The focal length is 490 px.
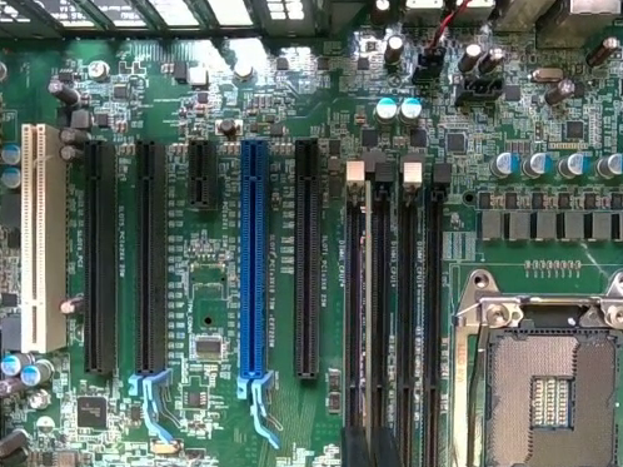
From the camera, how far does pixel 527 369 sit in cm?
18.5

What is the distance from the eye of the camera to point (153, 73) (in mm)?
201

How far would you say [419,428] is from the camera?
7.37 inches

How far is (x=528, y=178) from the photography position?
189 millimetres

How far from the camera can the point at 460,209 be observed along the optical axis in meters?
0.191

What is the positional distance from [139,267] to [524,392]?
6.20 inches

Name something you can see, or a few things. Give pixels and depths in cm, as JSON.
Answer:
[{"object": "bare CPU socket", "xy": [552, 397], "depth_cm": 18.5}]

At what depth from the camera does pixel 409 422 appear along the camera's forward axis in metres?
0.187

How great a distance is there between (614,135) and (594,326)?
0.244 feet

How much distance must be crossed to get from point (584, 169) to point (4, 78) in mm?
230

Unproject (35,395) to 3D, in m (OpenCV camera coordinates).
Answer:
(-0.111, 0.065, 0.197)

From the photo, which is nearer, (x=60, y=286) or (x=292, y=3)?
(x=292, y=3)

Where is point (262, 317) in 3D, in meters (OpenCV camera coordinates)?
(-0.019, 0.032, 0.188)

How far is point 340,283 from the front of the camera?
19.3cm

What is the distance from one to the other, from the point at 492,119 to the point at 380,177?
0.054 m

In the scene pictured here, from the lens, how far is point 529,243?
0.188 m
